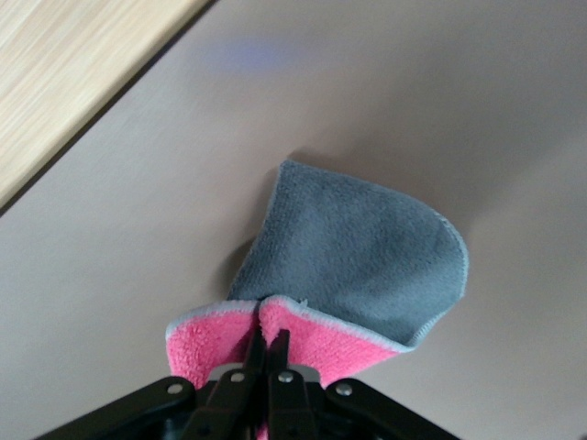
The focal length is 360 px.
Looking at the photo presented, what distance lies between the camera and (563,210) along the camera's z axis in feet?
0.698

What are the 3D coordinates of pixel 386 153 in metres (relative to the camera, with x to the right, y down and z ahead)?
(0.048, -0.036, 0.189)

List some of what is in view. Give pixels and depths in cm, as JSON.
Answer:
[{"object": "cloth", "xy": [367, 265], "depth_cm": 18.4}]

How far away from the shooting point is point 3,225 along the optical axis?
18.4 cm

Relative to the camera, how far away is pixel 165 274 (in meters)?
0.204

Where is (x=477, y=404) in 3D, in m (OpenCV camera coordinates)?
(0.143, 0.144, 0.277)

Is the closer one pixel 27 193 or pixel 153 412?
pixel 153 412

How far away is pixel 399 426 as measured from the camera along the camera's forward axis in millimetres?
93

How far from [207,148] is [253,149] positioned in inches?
0.90

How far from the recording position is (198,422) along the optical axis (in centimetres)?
8.9

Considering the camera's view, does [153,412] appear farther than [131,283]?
No

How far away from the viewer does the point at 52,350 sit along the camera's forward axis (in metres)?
0.217

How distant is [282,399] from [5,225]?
0.576ft

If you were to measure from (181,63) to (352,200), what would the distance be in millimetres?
105

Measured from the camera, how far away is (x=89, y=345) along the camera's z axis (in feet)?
0.717

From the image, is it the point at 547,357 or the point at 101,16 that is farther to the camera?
the point at 547,357

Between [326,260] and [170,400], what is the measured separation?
0.329 feet

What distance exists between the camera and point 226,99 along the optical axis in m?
0.170
